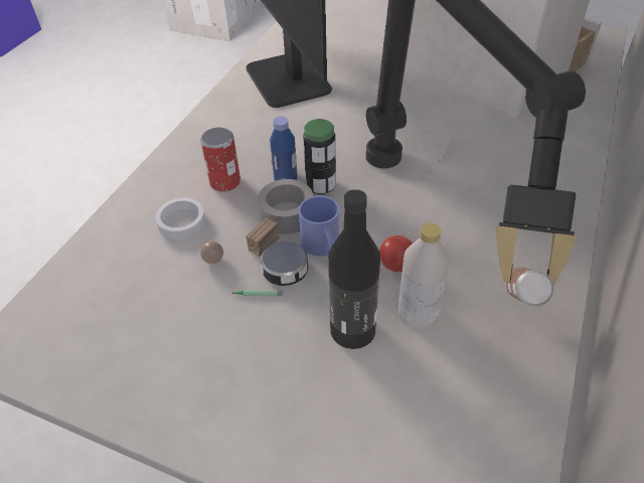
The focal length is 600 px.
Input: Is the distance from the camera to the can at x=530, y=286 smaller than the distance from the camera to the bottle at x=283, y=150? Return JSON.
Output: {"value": true}
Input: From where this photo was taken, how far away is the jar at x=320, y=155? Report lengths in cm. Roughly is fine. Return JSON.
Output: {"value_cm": 116}
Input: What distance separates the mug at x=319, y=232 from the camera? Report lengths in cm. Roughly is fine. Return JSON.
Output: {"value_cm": 108}
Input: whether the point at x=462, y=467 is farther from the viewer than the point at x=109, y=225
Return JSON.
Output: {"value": false}
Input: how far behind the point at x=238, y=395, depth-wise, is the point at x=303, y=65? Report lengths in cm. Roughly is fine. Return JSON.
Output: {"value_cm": 64}
